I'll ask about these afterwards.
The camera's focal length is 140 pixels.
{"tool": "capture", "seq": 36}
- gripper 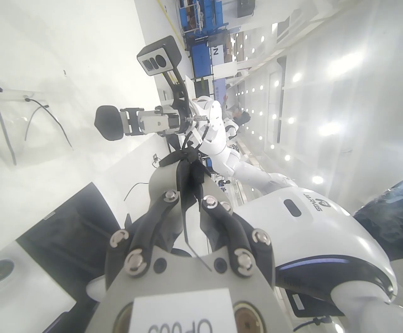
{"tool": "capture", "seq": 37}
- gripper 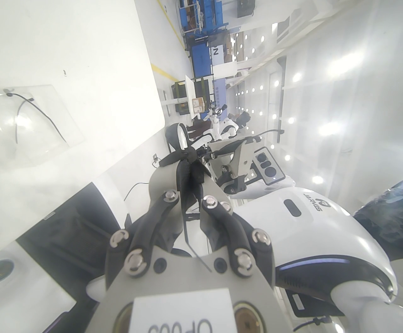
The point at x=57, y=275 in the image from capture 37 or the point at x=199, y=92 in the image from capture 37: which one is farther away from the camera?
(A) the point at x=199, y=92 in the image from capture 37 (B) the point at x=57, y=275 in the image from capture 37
A
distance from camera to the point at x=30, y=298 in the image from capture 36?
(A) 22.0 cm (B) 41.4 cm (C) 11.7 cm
B
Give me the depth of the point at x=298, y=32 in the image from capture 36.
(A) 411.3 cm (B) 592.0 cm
A
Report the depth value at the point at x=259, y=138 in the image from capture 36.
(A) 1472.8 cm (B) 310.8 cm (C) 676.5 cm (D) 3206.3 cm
C
